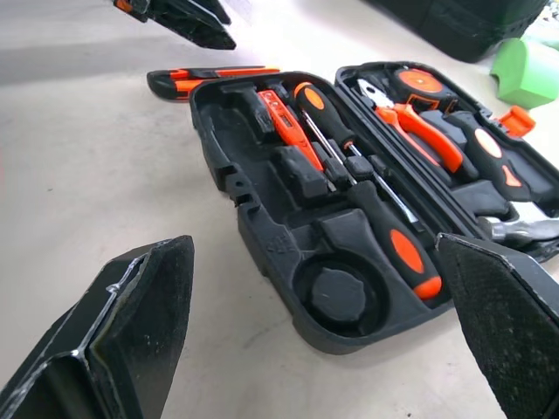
Q1. What's the z-distance of point column 443, row 254 from the camera?
[1] 20.7 cm [2] 4.8 cm [3] 10.0 cm [4] 2.3 cm
A1. 3

Q2. What's the z-distance of point column 472, row 244 from the camera?
[1] 4.5 cm [2] 1.2 cm [3] 2.3 cm [4] 8.5 cm
A2. 4

Q3. What's the z-distance of point column 555, row 148 from the camera?
[1] 34.7 cm [2] 66.0 cm
A3. 1

Q4. What's the z-distance of point column 304, row 99 from the camera?
[1] 31.4 cm [2] 59.4 cm
A4. 1

Q5. What's the z-distance of point column 115, row 110 from the camera?
[1] 29.2 cm [2] 46.3 cm [3] 73.2 cm
A5. 1

Q6. What's the z-distance of point column 233, row 346 from the camera?
[1] 4.4 cm [2] 39.1 cm [3] 18.8 cm [4] 9.0 cm
A6. 3

Q7. please estimate depth for point column 183, row 19
[1] 17.4 cm [2] 31.0 cm
A7. 2

Q8. Please determine how far apart point column 472, row 244 and point column 304, row 99 are.
[1] 25.5 cm [2] 13.0 cm [3] 50.0 cm
A8. 1

